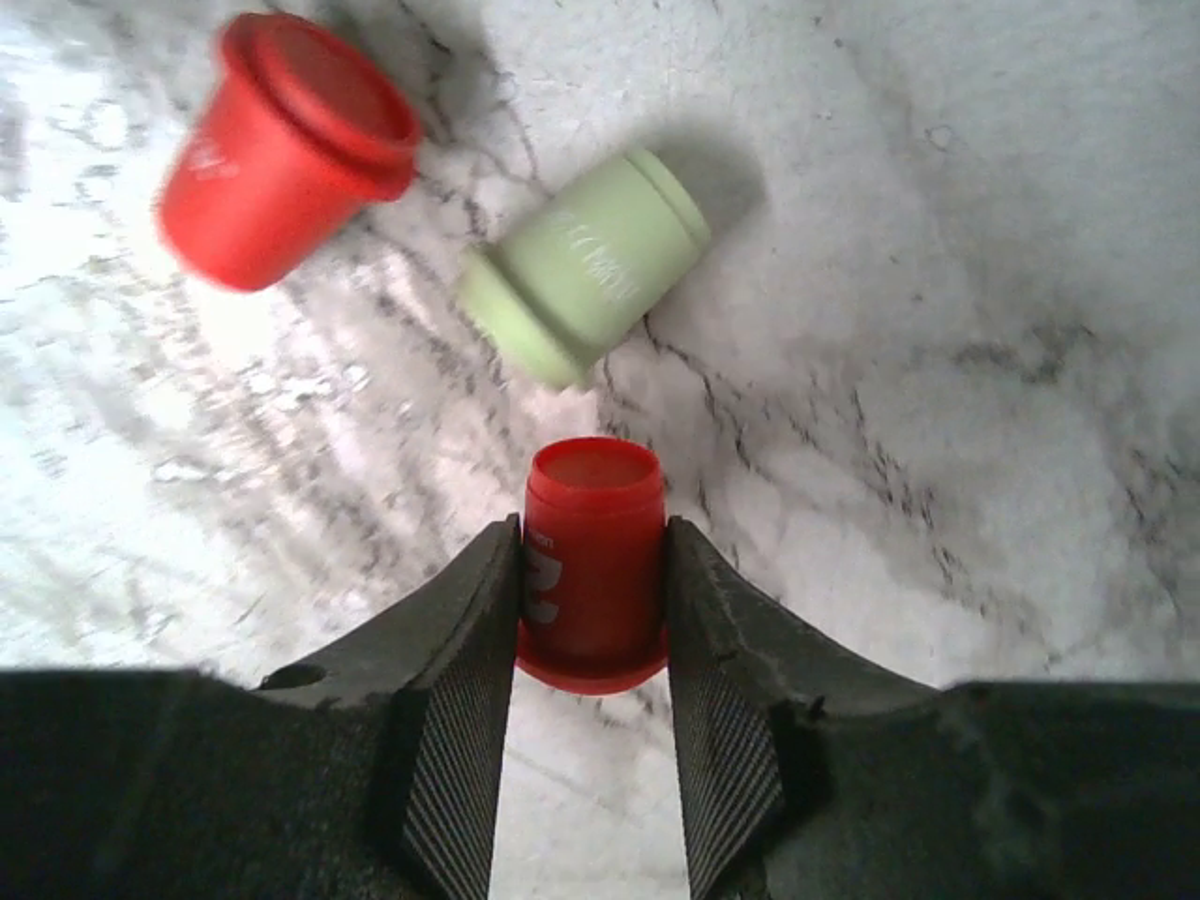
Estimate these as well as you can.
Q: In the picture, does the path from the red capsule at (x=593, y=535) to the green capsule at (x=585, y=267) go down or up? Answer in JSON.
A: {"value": "up"}
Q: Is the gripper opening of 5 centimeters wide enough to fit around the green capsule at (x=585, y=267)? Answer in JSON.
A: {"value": true}
